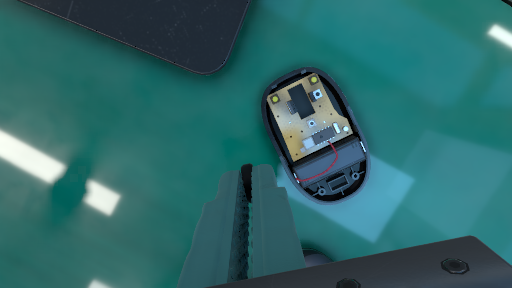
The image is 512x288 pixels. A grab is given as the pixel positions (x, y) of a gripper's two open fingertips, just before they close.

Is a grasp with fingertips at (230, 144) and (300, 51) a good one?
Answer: No

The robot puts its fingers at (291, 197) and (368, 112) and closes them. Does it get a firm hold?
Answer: Yes

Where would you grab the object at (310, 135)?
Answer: [[265, 162], [369, 113]]

